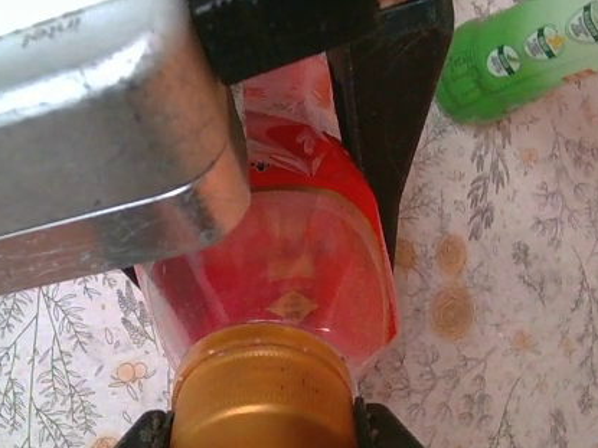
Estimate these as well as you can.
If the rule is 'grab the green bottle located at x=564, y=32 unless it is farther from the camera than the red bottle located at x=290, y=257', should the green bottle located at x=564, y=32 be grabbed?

no

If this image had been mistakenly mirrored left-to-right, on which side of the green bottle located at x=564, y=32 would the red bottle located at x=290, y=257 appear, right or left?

right

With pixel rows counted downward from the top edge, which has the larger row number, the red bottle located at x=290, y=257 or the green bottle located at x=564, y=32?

the red bottle

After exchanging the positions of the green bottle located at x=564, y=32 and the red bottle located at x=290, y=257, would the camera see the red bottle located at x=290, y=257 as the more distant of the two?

yes

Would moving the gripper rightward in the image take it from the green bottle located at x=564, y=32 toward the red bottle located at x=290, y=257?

no

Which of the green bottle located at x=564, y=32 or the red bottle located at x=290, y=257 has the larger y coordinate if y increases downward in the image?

the red bottle

